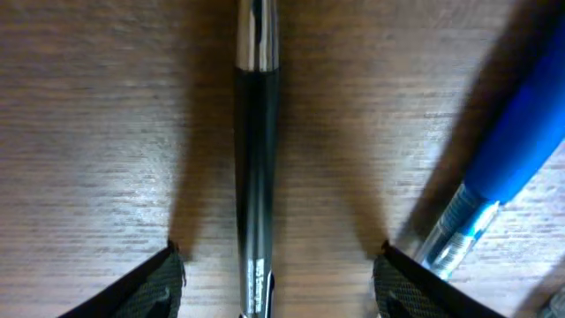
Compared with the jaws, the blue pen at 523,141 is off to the right.
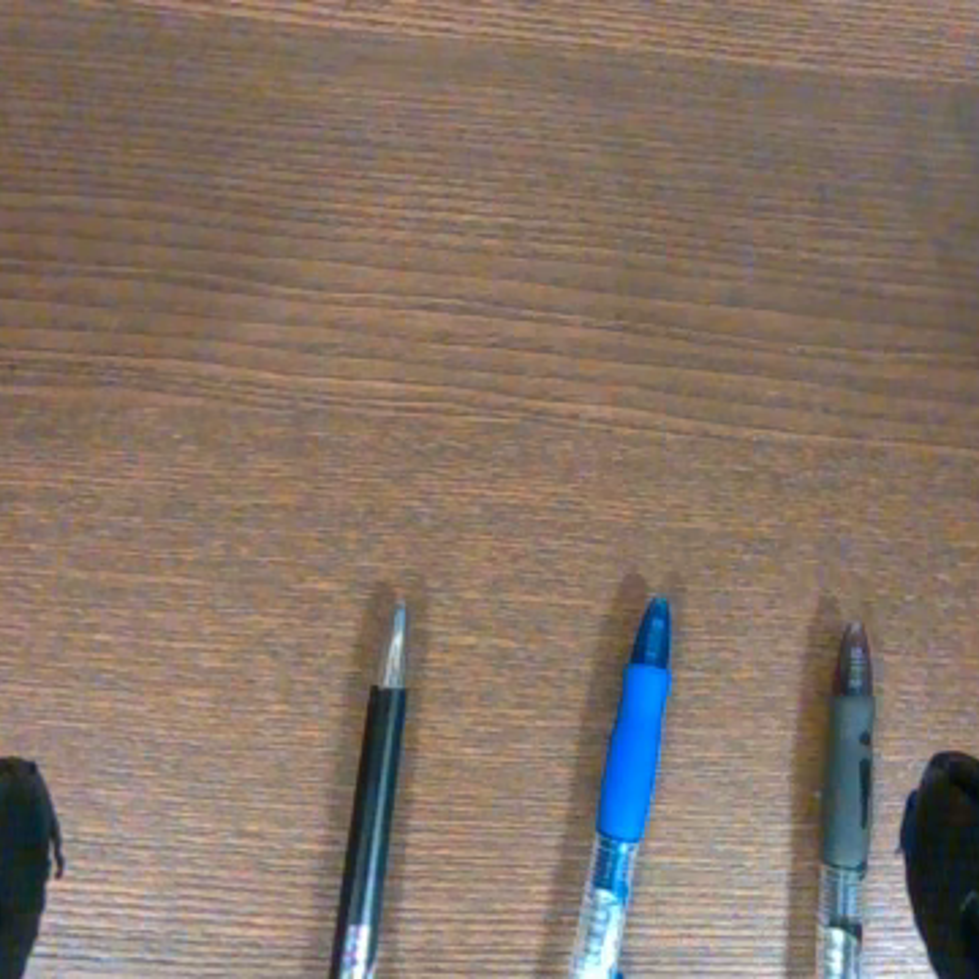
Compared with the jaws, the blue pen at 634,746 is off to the right.
